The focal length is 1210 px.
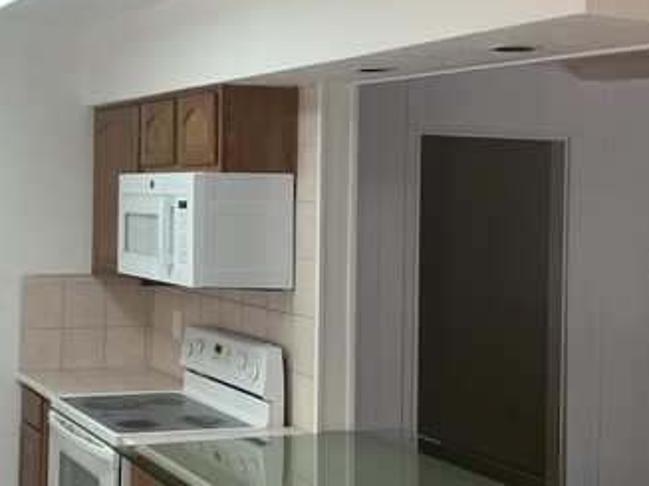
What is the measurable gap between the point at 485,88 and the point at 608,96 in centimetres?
78

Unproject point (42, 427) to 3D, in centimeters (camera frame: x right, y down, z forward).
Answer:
(-110, 72, 470)

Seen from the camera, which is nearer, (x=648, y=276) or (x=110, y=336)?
(x=110, y=336)

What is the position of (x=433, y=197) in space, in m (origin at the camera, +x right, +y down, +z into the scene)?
(0.60, -0.26, 6.91)

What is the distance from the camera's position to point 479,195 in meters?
6.93

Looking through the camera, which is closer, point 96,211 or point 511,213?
point 96,211

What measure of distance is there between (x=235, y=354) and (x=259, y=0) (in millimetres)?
1289

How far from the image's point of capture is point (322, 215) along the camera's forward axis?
12.9 ft

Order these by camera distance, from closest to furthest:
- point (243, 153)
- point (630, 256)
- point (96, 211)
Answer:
point (243, 153), point (96, 211), point (630, 256)

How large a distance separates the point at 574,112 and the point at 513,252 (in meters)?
1.20

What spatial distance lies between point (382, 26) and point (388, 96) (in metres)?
2.21

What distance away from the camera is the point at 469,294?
6.95 metres

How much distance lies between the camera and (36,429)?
477 cm

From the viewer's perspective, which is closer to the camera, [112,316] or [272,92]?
[272,92]

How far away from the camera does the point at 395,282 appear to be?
524 cm

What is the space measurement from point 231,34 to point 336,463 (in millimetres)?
1346

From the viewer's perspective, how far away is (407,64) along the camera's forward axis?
3.28m

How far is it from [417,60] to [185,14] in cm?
123

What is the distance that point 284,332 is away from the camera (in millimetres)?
4130

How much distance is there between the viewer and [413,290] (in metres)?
5.29

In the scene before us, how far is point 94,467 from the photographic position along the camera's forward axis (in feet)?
13.2

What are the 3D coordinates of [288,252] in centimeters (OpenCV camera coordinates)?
(-12, 3, 405)

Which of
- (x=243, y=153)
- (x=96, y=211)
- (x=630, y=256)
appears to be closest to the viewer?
(x=243, y=153)
